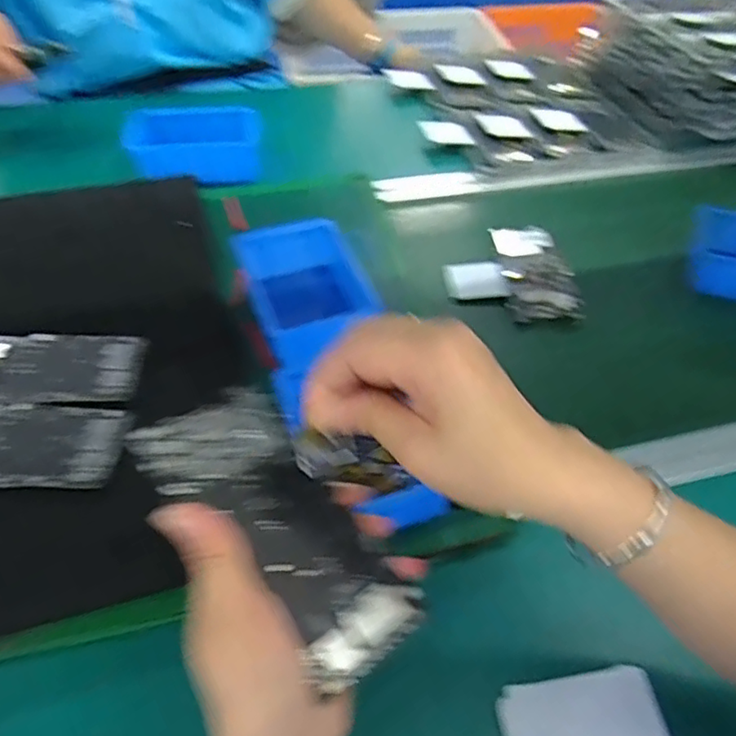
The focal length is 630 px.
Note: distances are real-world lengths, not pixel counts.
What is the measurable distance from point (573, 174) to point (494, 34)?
63.20 inches

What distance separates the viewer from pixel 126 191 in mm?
727

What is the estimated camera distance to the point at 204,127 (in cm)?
81.4

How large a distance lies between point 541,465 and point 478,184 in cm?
63.4

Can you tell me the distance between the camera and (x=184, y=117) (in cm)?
82.0

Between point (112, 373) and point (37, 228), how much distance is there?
0.834 feet

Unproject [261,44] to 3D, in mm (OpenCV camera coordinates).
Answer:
(-177, -553, 1120)

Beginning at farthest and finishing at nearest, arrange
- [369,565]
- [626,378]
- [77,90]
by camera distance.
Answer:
[77,90] → [626,378] → [369,565]

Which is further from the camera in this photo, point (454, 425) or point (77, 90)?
point (77, 90)

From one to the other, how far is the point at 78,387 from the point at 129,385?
3.8cm

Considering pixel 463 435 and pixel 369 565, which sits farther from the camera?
pixel 369 565

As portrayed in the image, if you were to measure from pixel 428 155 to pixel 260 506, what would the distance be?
0.665 meters

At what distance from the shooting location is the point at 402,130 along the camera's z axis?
913 millimetres

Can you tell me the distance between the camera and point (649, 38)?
2.921 feet

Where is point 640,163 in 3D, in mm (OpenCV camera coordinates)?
(378, -282, 846)

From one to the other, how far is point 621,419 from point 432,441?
444 millimetres

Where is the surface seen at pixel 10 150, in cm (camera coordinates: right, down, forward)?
(-48.2, -29.5, 92.3)

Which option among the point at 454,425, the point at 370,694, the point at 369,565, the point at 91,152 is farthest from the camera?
the point at 91,152

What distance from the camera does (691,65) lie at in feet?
2.748

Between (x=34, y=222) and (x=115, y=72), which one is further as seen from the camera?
(x=115, y=72)

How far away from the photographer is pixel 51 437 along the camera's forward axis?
1.684ft

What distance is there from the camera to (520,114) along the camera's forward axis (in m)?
0.923

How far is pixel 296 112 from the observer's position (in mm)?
1020
